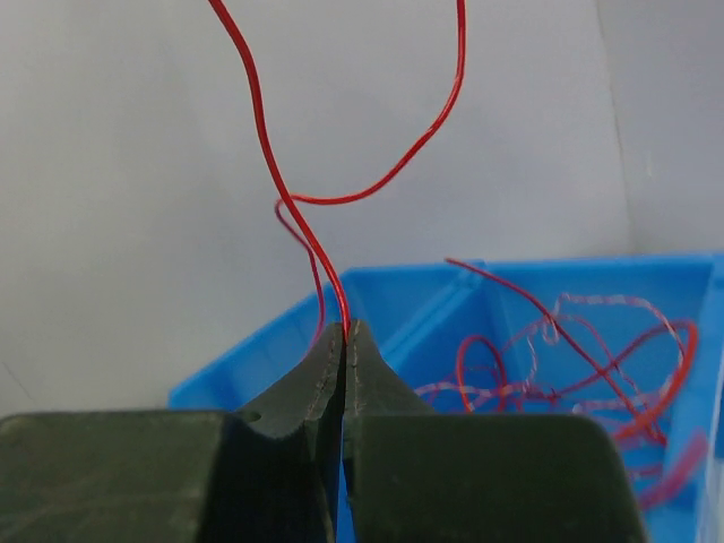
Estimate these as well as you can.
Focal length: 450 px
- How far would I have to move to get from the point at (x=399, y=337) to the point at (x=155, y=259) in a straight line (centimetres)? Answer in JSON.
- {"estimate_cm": 33.8}
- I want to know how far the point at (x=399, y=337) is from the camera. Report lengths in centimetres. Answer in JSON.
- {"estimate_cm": 27.3}
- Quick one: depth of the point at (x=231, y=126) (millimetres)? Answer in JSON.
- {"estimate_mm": 457}
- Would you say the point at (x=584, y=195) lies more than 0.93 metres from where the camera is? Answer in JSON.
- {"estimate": false}
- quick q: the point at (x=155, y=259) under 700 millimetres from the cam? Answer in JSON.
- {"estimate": true}
